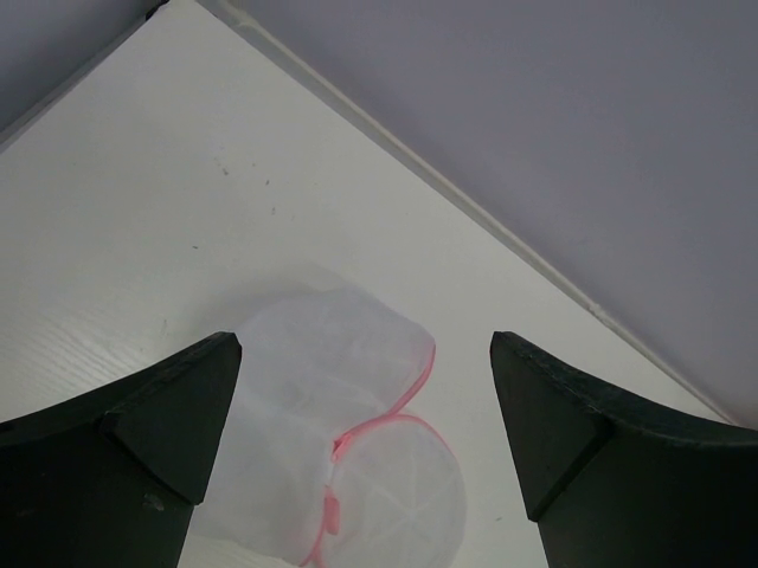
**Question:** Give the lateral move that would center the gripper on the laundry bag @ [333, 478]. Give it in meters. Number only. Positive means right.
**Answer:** -0.035

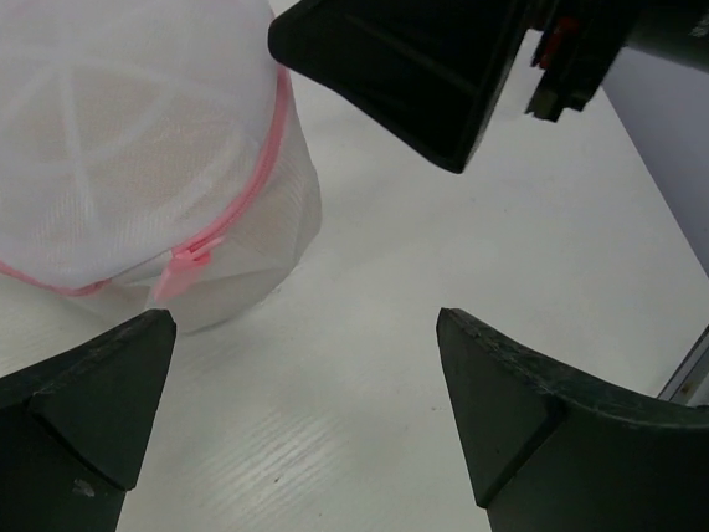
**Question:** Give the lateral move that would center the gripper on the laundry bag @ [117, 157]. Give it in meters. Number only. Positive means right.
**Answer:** -0.064

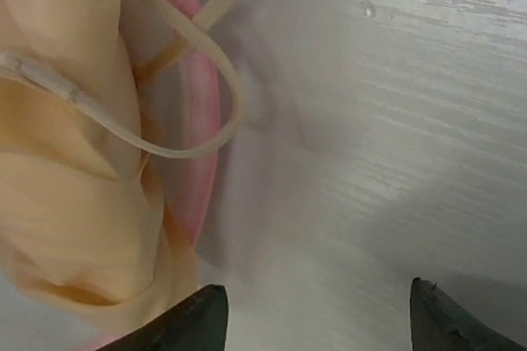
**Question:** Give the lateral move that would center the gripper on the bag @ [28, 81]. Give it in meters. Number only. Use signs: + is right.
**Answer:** -0.068

